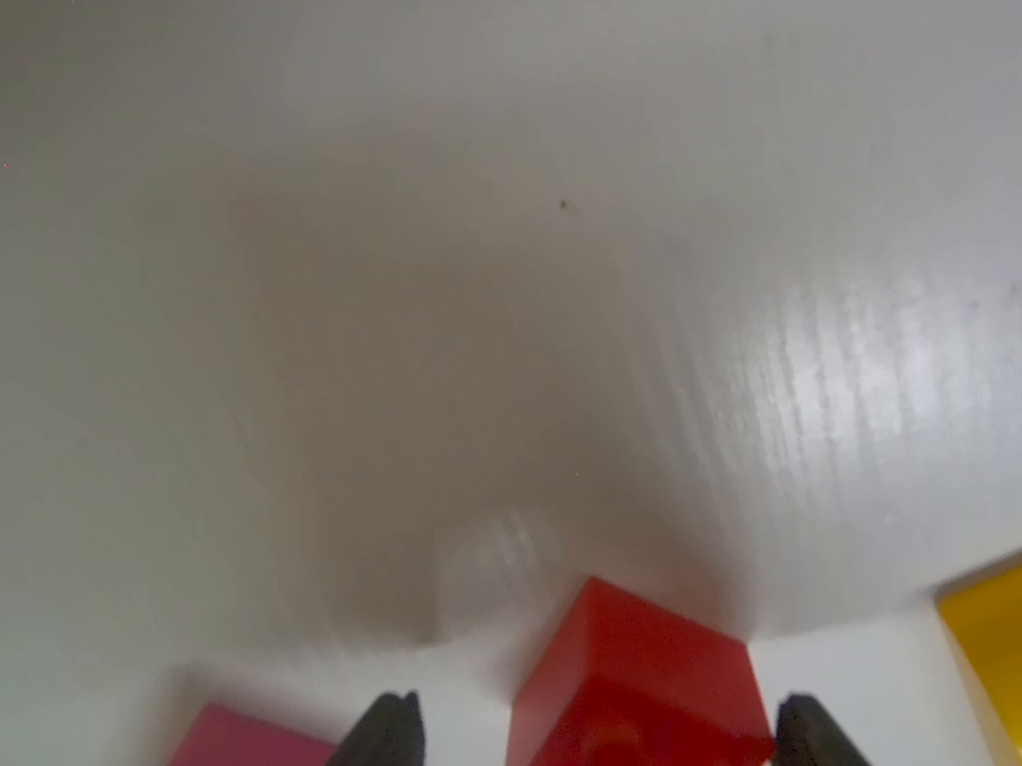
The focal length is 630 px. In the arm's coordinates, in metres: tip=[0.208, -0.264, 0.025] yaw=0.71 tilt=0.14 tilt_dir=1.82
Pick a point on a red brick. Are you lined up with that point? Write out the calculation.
Red brick: at (635, 738)
Spot straight below the gripper: (597, 727)
Gap right in the picture ≈ 0.004 m
Gap up in the picture ≈ 0.009 m
Picture right, in the arm's axes = (cos(yaw), sin(yaw)) = (cos(0.71), sin(0.71)) = (0.758, 0.652)
Picture up, in the arm's axes = (-sin(yaw), cos(yaw)) = (-0.652, 0.758)
Move = gap right * picture right + gap up * picture up = 0.004 * (0.758, 0.652) + 0.009 * (-0.652, 0.758) = (-0.003, 0.009) m
New position = tip + move = (0.208, -0.264) + (-0.003, 0.009) = (0.205, -0.255) m
Distance to move = sqrt((-0.003)^2 + 0.009^2) = 0.009 m
Lined up (within 0.02 m)? 0.009 < 0.02, so yes
